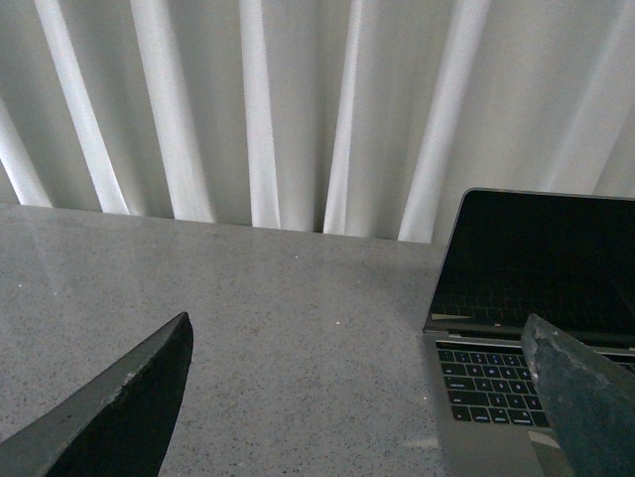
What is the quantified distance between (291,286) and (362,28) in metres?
0.35

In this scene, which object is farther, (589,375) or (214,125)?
(214,125)

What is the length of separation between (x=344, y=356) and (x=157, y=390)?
401 millimetres

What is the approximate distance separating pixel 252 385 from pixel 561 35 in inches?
22.75

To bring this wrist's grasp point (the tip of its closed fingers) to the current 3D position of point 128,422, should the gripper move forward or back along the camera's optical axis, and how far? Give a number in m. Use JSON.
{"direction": "back", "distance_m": 0.031}

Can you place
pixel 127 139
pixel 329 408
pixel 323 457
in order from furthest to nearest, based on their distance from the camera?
pixel 127 139 → pixel 329 408 → pixel 323 457

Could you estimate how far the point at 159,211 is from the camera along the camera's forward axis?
75.7 cm

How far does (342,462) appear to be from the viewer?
35.3 centimetres

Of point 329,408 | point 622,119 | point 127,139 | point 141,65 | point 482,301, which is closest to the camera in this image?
point 329,408

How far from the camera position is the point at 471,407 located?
40.3 centimetres

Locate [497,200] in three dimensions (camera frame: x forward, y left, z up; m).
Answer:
(0.372, -0.170, 0.042)

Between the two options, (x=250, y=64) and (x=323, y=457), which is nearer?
(x=323, y=457)

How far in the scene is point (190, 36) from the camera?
554 millimetres

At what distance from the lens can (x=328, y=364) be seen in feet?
1.48

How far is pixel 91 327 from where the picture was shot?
19.07 inches

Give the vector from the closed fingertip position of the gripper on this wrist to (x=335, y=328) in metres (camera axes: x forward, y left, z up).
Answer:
(0.401, -0.015, -0.084)

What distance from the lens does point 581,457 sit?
8.0 cm

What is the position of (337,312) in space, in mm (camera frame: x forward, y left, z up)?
(529, -28, -90)

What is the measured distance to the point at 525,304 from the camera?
0.45m

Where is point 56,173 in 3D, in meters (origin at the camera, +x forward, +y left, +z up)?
(0.739, 0.491, 0.134)

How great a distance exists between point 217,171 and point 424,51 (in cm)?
37.4

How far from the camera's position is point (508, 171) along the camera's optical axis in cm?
63.1

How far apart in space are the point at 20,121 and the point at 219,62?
373 millimetres

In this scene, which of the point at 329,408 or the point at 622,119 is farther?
the point at 622,119

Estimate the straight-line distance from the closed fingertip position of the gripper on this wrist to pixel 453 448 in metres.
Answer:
0.34

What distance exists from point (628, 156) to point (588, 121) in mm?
104

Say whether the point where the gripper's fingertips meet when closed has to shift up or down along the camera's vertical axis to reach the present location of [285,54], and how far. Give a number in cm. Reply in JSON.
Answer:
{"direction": "up", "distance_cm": 27.7}
